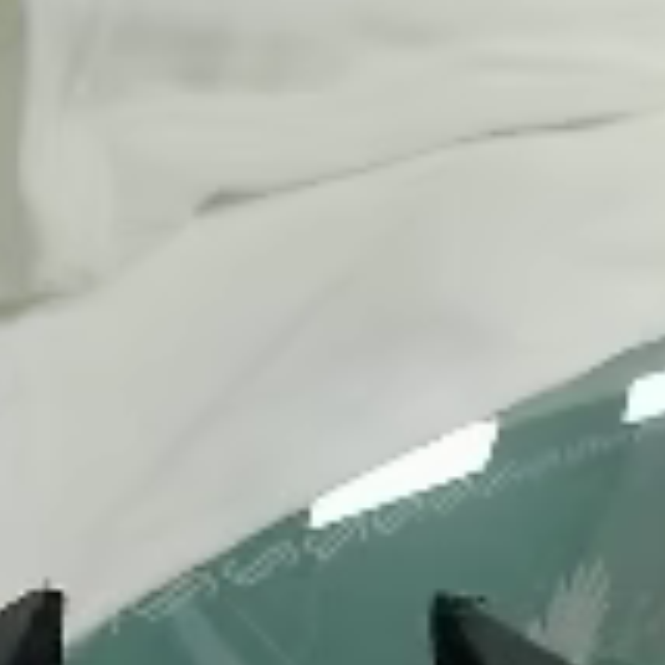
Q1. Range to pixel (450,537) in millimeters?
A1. 447mm

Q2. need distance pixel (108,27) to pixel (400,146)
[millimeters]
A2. 111mm

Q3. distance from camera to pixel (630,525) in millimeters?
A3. 615mm

